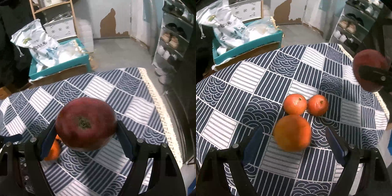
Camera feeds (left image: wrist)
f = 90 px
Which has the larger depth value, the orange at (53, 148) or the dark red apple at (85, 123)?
The orange, by depth.
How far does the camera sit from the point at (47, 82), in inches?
The point at (47, 82) sits about 18.6 in away.
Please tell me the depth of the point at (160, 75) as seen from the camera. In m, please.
The point at (160, 75) sits about 0.813 m away.
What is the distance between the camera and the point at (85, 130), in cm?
Looks like 8.8 cm.
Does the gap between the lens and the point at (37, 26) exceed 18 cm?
Yep
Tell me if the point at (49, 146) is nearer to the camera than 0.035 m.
Nope
